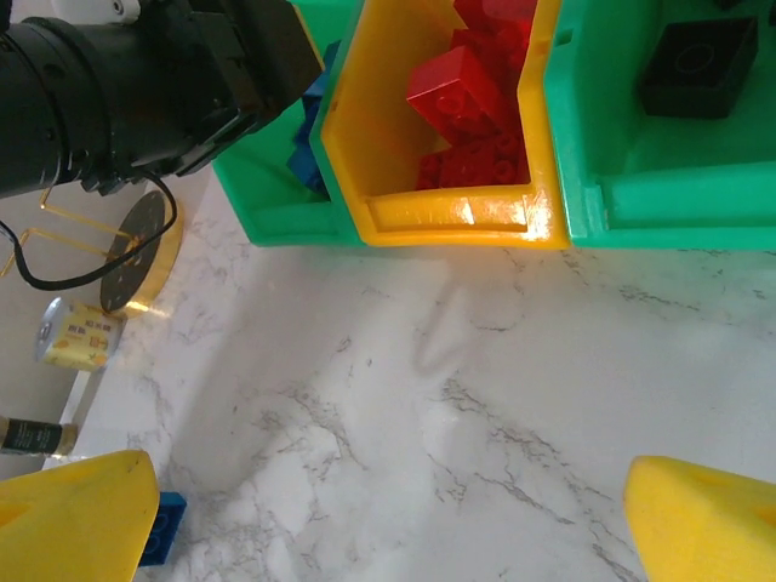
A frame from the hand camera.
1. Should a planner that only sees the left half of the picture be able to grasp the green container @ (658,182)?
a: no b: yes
a
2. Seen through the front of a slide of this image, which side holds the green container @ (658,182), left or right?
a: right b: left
a
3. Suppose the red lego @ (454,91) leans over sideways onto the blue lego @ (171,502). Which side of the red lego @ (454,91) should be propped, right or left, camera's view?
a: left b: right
a
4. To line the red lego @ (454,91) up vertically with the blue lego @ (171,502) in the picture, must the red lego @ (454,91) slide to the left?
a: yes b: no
a
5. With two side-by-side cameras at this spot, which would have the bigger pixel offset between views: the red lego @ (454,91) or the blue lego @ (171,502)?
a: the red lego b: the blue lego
a
